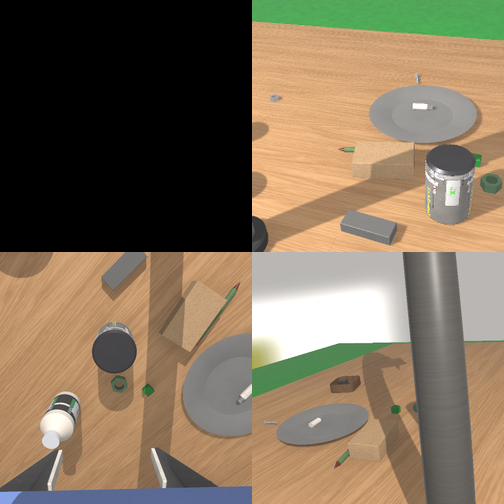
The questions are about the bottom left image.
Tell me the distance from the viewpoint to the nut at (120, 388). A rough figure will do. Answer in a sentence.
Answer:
The picture puts the nut at (120, 388) at a depth of 516 mm.
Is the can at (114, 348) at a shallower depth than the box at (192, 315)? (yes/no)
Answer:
Yes.
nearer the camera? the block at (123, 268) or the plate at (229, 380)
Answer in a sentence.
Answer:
Checking the block at (123, 268) against the plate at (229, 380), the one with less depth is the block.
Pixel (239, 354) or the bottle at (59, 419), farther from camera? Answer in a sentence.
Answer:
Comparing how far pixel (239, 354) and the bottle at (59, 419) are from the camera, the farther is pixel (239, 354).
